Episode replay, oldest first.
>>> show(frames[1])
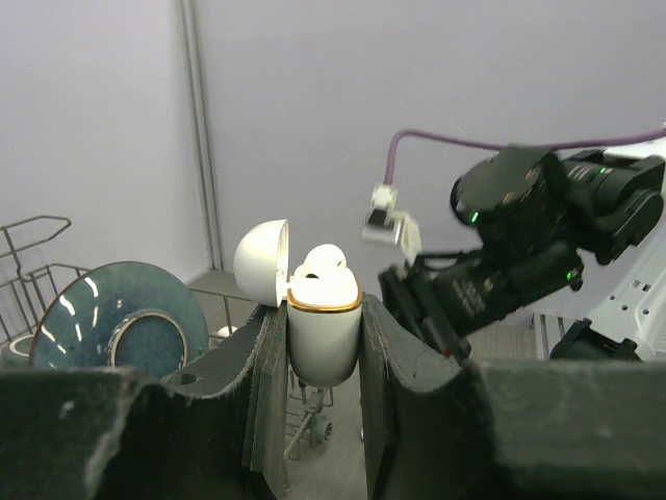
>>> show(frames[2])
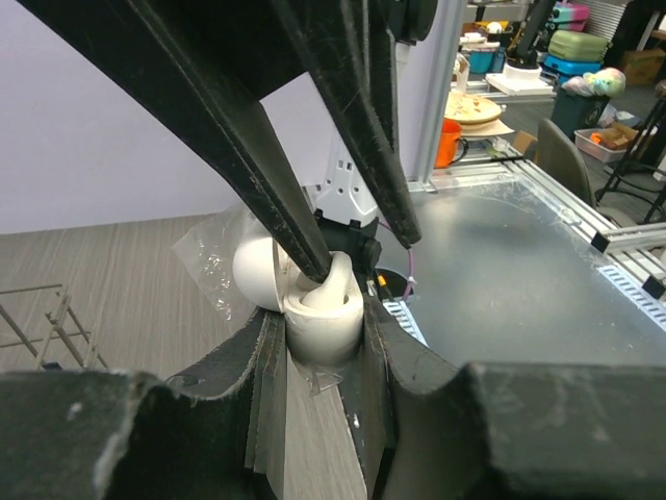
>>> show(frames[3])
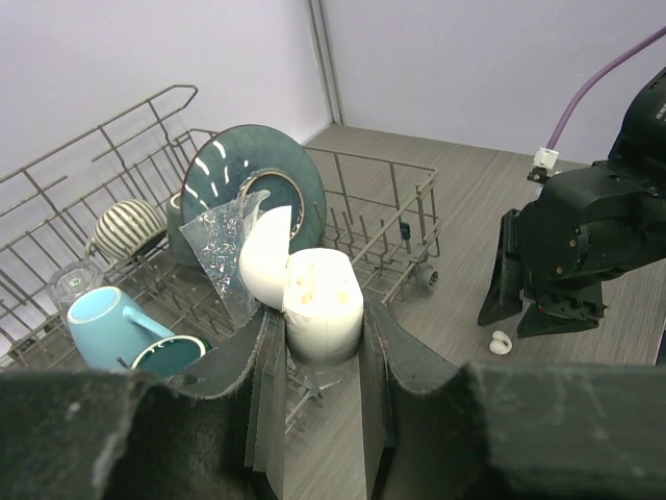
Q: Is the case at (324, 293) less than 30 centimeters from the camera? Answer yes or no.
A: yes
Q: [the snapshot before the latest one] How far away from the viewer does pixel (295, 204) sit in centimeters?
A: 12.0 centimeters
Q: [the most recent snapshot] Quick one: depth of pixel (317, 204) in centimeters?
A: 55.1 centimeters
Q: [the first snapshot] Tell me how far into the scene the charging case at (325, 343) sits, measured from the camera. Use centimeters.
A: 11.5 centimeters
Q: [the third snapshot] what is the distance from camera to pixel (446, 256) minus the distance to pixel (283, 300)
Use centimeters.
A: 45.9 centimeters
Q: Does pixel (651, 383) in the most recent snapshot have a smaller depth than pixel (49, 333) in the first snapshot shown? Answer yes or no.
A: yes
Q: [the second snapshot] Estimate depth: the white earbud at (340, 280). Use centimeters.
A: 12.2 centimeters
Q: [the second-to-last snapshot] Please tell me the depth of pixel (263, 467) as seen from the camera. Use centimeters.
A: 7.8 centimeters
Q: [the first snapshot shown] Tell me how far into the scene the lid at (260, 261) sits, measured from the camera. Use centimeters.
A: 11.3 centimeters
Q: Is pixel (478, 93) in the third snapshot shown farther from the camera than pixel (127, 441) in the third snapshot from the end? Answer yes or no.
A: yes
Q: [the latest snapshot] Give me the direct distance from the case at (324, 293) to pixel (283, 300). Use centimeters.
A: 1.2 centimeters
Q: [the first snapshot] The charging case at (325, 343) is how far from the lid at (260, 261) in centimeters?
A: 2.9 centimeters
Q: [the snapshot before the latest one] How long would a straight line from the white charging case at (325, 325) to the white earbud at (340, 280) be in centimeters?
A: 1.6 centimeters
